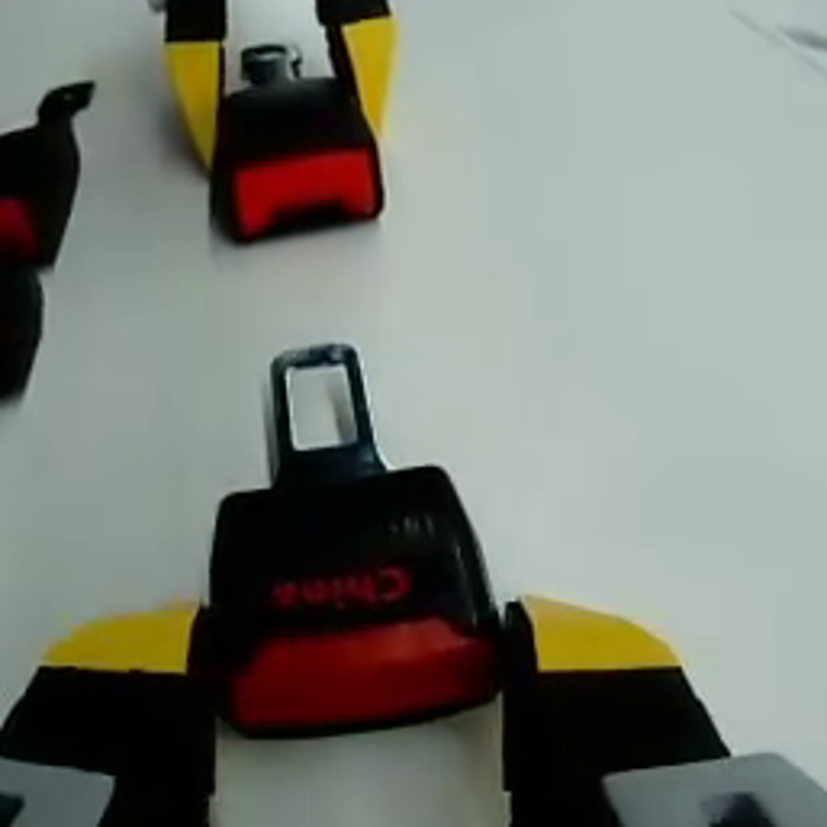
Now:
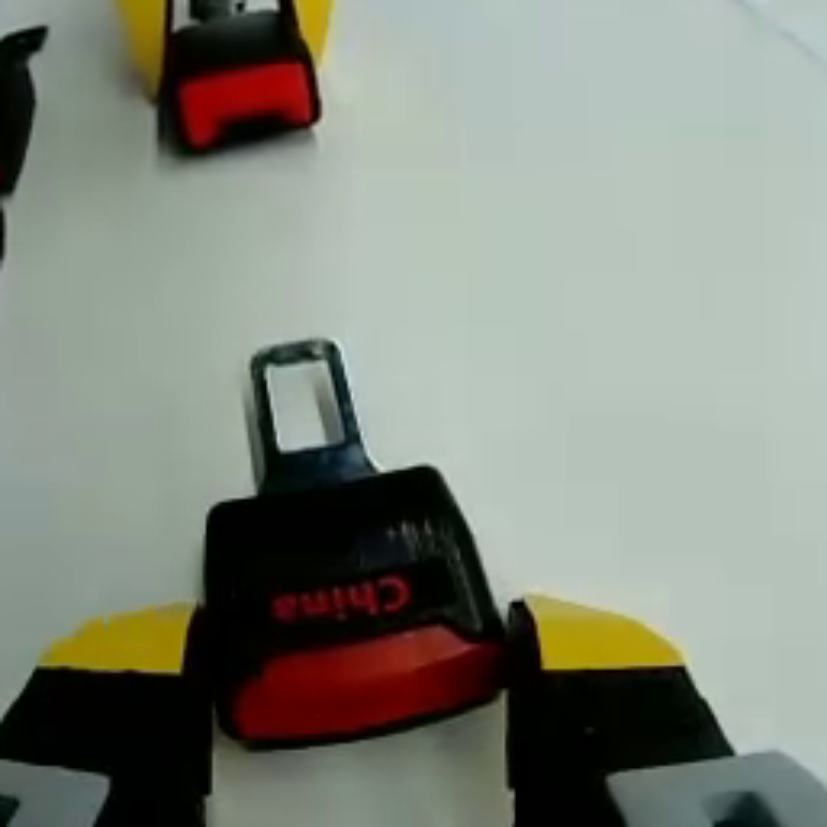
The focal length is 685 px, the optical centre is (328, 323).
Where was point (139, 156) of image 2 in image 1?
[190, 233]
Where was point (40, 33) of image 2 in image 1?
[87, 89]
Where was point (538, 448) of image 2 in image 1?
[610, 571]
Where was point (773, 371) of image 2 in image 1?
out of view
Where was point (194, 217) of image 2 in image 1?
[245, 302]
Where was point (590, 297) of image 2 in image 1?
[666, 399]
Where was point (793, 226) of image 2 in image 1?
out of view
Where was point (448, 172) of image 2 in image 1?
[516, 257]
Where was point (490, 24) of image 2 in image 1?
[554, 90]
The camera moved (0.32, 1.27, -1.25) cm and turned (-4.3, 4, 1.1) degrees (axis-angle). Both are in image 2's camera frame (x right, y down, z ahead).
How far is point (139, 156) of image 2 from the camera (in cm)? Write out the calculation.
Match in image 1: (190, 233)
Lens distortion: too large to triangulate
Depth by eye ≈ 23.3 cm
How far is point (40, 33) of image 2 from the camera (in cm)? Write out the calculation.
Match in image 1: (87, 89)
Lens distortion: too large to triangulate
Depth by eye ≈ 31.0 cm
